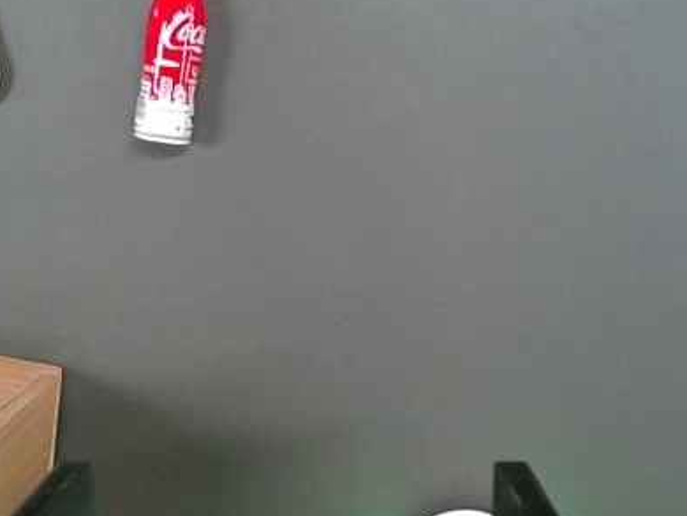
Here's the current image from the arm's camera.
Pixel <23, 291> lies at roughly 67.3 cm from the camera.
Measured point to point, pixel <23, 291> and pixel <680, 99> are 66.6 cm apart.
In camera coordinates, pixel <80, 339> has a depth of 68.5 cm.
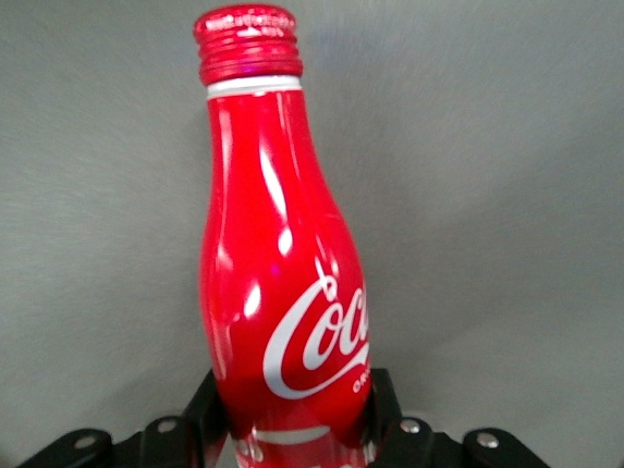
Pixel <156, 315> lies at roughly 17.2 cm from the camera.
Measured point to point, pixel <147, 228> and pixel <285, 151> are 8.1 cm apart.
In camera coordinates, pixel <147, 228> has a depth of 16.5 cm.
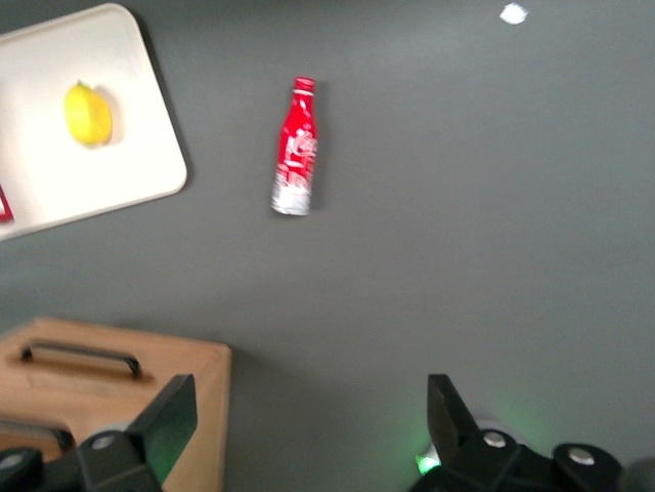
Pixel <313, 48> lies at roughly 53.9 cm from the camera.
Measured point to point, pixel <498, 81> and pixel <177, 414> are 57.6 cm apart.
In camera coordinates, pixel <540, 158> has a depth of 56.5 cm.
